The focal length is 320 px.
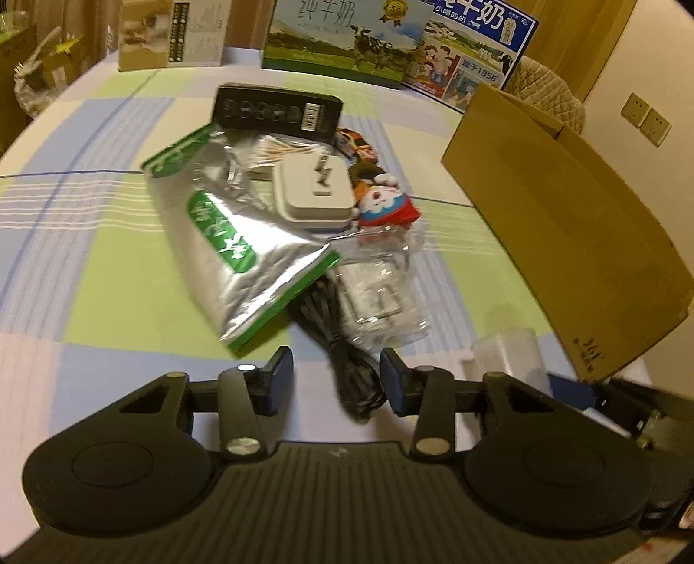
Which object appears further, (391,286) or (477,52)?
(477,52)

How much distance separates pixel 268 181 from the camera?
0.934 feet

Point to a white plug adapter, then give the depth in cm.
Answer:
(315, 195), 24.1 cm

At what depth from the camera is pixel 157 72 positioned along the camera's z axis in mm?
379

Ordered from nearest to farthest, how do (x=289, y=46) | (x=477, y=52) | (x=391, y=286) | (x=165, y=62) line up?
(x=391, y=286), (x=165, y=62), (x=289, y=46), (x=477, y=52)

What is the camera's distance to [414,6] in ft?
1.35

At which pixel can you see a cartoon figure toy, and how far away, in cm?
(386, 204), 24.1 cm

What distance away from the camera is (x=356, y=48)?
1.546 ft

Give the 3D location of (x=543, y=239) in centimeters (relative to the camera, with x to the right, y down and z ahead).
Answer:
(20.0, -3.7, 27.2)

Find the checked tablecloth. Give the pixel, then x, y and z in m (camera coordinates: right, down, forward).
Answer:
(87, 269), at (-0.176, -0.005, 0.176)

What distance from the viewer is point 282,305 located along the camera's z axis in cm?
18.1

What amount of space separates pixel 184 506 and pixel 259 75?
0.55 metres

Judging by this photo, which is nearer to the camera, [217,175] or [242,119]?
[217,175]

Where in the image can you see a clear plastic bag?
(382, 300)

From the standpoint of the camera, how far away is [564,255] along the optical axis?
0.25 m

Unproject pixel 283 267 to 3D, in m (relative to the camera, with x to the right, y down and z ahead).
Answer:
(-0.032, -0.005, 0.184)

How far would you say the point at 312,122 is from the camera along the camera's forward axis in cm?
29.7

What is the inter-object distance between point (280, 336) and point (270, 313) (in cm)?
2.2

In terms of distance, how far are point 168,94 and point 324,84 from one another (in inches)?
10.14

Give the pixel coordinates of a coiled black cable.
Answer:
(351, 382)

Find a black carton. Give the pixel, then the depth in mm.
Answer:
[278, 111], 283 mm

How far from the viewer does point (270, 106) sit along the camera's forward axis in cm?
27.8

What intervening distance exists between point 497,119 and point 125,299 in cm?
38.7
